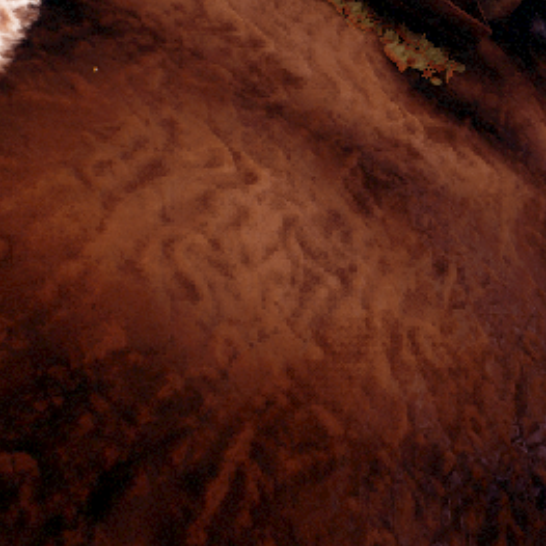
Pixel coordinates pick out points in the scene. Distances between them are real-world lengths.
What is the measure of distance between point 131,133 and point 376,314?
1.54 metres

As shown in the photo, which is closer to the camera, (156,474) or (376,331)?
(156,474)

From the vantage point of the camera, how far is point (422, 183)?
182 inches

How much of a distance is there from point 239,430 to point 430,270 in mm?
1809

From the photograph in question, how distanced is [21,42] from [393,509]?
108 inches

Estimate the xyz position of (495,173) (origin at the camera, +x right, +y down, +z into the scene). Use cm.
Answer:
(190, -85, 540)

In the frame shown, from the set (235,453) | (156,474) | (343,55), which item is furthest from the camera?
(343,55)

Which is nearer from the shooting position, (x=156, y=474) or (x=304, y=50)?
(x=156, y=474)

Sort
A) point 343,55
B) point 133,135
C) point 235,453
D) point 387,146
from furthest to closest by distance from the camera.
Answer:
1. point 343,55
2. point 387,146
3. point 133,135
4. point 235,453

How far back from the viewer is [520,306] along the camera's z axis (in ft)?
14.4

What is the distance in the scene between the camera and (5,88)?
3078mm

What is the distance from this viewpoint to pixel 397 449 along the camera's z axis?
311 cm

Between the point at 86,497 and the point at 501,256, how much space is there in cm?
327

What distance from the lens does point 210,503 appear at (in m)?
2.51

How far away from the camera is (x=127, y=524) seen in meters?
2.36

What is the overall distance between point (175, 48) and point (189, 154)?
89cm

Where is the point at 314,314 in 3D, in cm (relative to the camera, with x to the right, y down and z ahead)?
(22, 18, 331)

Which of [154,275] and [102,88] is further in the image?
[102,88]

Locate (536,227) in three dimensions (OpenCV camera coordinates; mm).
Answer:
(2162, -376, 5207)

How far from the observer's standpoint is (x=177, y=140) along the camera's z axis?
349 centimetres

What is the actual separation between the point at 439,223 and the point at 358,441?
6.30ft

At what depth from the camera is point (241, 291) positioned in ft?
10.3

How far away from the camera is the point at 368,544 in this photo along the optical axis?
2.75m
